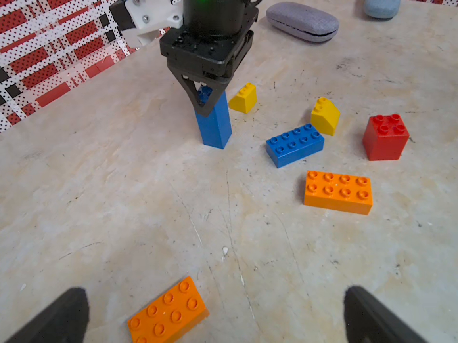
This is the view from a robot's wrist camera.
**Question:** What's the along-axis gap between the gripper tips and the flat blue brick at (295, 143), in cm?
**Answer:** Approx. 22.8cm.

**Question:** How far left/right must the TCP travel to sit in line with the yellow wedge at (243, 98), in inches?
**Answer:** Looks like 1.8in to the right.

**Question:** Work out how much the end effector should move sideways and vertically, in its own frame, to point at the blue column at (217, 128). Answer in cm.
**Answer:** You'd move 0.6cm to the right and 4.4cm down.

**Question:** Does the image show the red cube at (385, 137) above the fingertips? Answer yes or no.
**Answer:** Yes.

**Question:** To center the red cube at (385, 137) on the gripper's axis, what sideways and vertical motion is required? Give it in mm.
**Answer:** The gripper should go 187mm to the right and 32mm down.

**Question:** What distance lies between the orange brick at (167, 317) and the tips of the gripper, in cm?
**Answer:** The orange brick at (167, 317) is 16.0cm away.

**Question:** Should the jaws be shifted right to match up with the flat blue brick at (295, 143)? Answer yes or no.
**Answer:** yes

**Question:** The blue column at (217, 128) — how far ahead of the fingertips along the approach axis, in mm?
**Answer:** The blue column at (217, 128) is 255mm ahead.

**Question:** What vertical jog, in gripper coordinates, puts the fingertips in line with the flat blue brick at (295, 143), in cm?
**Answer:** Move the gripper 5.2cm down.

